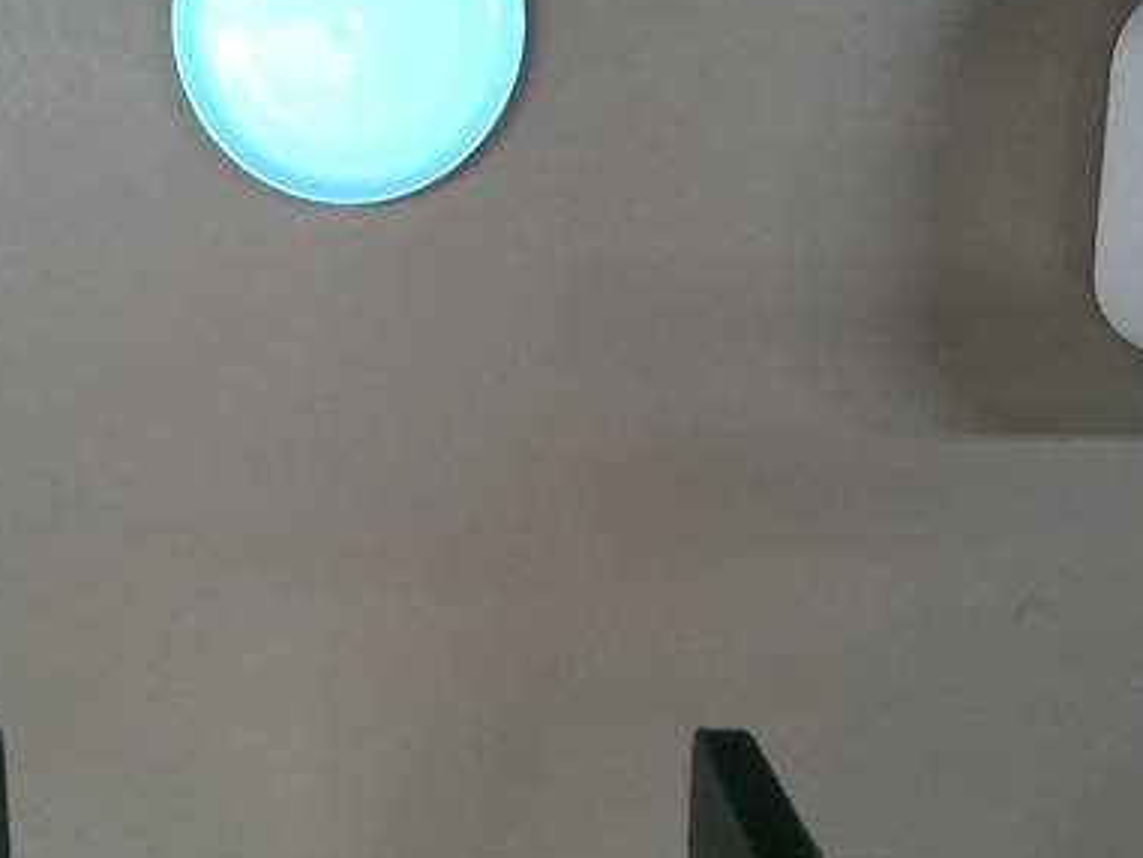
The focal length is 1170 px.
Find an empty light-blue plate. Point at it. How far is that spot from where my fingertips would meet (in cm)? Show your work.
Where the fingertips would meet: pixel (347, 794), depth: about 16.4 cm
Empty light-blue plate: pixel (349, 19), depth: about 61.6 cm
Forward = object depth - fingertip depth = 61.6 - 16.4 = 45.2 cm
Right of the fingertips: about -2.7 cm
Down from the fingertips: about -24.0 cm
Straight-line distance = sqrt(forward^2 + right^2 + down^2) = sqrt(45.2^2 + (-2.7)^2 + (-24.0)^2) = 51.2 cm
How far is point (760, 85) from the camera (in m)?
0.618
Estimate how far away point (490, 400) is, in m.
0.656
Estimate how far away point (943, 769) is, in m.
0.681
